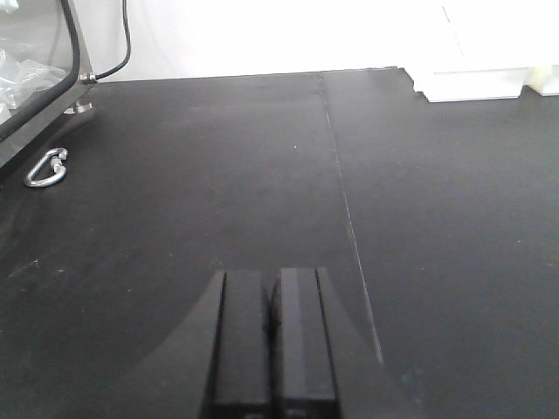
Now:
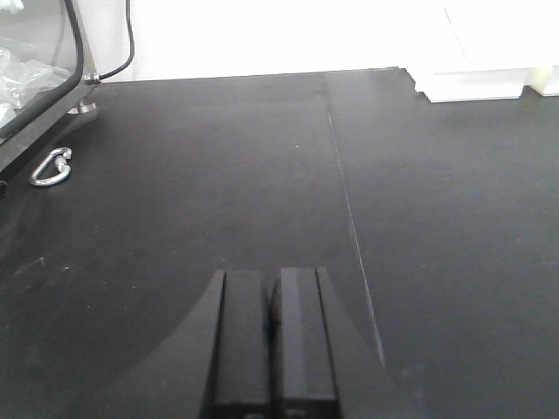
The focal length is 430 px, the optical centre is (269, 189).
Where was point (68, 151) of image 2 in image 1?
[64, 152]
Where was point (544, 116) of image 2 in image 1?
[544, 116]
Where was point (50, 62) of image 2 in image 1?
[46, 62]
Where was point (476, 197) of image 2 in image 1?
[476, 198]
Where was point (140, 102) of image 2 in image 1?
[137, 102]
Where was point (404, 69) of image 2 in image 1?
[403, 68]
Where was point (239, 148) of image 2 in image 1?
[237, 149]
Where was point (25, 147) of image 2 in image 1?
[20, 147]
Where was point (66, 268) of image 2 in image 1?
[61, 271]
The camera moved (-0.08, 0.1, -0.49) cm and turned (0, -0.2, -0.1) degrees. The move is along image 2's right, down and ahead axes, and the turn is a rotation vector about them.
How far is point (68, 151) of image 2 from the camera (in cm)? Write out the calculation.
Same point in image 1: (64, 152)
Lens distortion: small
Without the rotation = (64, 152) rotated by (0, 0.2, 0.1) degrees = (66, 152)
Disparity in x = 66 - 68 = -2 px, too small to triangulate
Estimated depth ≈ 57.9 cm
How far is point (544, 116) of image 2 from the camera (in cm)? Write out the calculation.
Same point in image 1: (544, 116)
Lens distortion: small
Without the rotation = (544, 116) rotated by (0, 0.2, 0.1) degrees = (546, 116)
Disparity in x = 546 - 544 = 2 px, too small to triangulate
Estimated depth ≈ 57.9 cm
